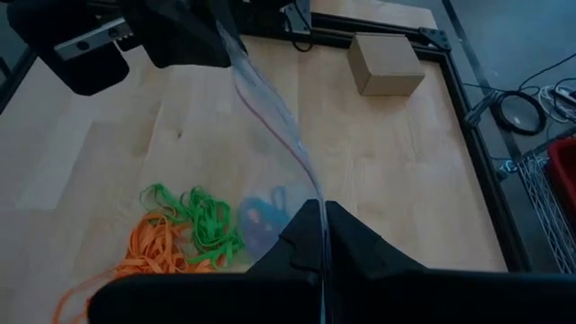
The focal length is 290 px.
Need depth of the small tan cardboard box from the camera.
0.513 m

Not the length, the width: how wide is the small tan cardboard box?
0.124 m

